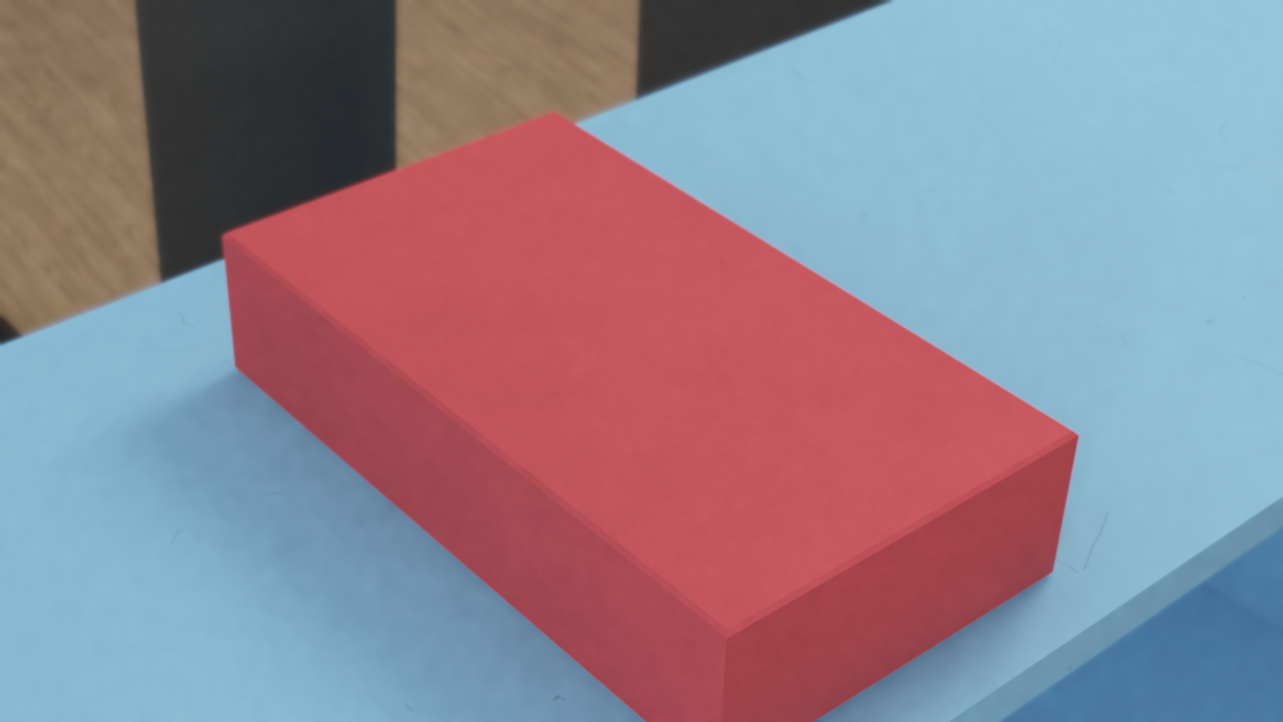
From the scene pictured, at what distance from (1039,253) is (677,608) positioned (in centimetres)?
17.7

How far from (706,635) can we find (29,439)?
152mm

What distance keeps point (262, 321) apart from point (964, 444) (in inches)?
5.40

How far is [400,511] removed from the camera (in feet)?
1.267

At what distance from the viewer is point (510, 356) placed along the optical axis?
371 millimetres

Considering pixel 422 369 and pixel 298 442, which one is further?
pixel 298 442

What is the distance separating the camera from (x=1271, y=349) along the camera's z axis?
0.438 meters

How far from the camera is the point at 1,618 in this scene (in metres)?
0.360

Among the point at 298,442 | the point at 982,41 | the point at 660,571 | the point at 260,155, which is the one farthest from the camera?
the point at 260,155

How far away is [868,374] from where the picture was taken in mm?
371

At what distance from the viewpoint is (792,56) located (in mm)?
541

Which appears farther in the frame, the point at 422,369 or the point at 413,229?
the point at 413,229

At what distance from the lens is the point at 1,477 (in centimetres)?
39.1

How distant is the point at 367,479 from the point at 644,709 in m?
0.079

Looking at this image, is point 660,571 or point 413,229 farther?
point 413,229

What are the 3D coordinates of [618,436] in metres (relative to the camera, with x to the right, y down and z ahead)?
(-0.004, 0.013, 0.353)

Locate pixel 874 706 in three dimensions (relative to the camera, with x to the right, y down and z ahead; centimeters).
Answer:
(3.9, 5.7, 34.9)

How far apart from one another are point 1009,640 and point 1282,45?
0.839 feet

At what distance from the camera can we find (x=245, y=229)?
40.3cm

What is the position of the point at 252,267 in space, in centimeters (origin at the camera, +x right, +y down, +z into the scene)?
(-7.3, -1.8, 39.7)

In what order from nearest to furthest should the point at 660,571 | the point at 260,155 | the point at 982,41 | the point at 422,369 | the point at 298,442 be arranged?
the point at 660,571
the point at 422,369
the point at 298,442
the point at 982,41
the point at 260,155

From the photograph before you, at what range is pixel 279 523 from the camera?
382mm

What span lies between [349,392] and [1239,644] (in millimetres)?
388
